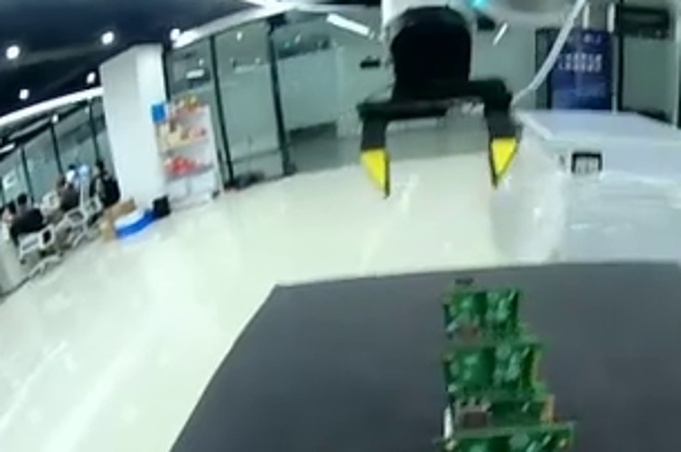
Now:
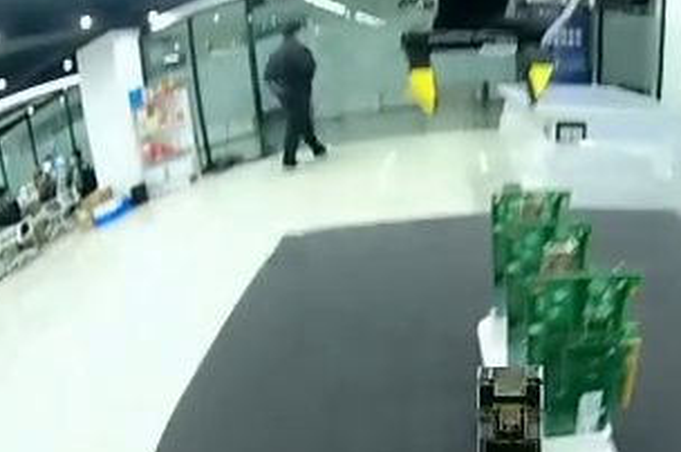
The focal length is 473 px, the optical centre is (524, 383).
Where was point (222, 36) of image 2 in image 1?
[246, 53]
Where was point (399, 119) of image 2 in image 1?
[423, 141]
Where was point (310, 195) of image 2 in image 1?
[329, 217]
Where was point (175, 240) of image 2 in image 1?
[194, 258]
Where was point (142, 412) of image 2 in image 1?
[151, 434]
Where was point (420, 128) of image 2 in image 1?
[442, 151]
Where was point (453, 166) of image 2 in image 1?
[473, 193]
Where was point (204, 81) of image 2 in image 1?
[227, 98]
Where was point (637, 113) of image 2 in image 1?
[653, 143]
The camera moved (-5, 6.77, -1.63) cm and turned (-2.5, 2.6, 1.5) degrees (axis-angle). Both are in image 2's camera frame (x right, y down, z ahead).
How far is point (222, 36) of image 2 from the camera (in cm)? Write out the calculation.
In image 1: (246, 53)
Lens distortion: too large to triangulate
Depth ≈ 342.5 cm
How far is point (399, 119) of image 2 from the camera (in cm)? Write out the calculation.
In image 1: (423, 141)
Lens distortion: too large to triangulate
Depth ≈ 457.7 cm
